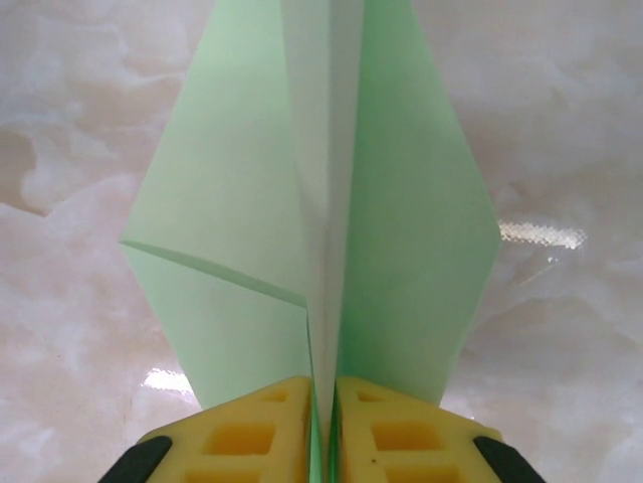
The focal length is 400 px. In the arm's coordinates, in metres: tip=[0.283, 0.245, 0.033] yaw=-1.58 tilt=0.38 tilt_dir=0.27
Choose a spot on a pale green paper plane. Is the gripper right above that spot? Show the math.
Pale green paper plane: at (231, 221)
Going straight down, the gripper lands at: (331, 363)
Error right in the picture: about -0.029 m
Error up in the picture: about 0.040 m
Picture right, in the arm's axes = (cos(yaw), sin(yaw)) = (cos(-1.58), sin(-1.58)) = (-0.009, -1.000)
Picture up, in the arm's axes = (-sin(yaw), cos(yaw)) = (1.000, -0.009)
Move = error right * picture right + error up * picture up = -0.029 * (-0.009, -1.000) + 0.040 * (1.000, -0.009) = (0.040, 0.029) m
Goal = tip + move = (0.283, 0.245) + (0.040, 0.029) = (0.323, 0.274) m
Distance to move = sqrt(0.040^2 + 0.029^2) = 0.049 m
Lined up (within 0.02 m)? 0.049 >= 0.02, so no
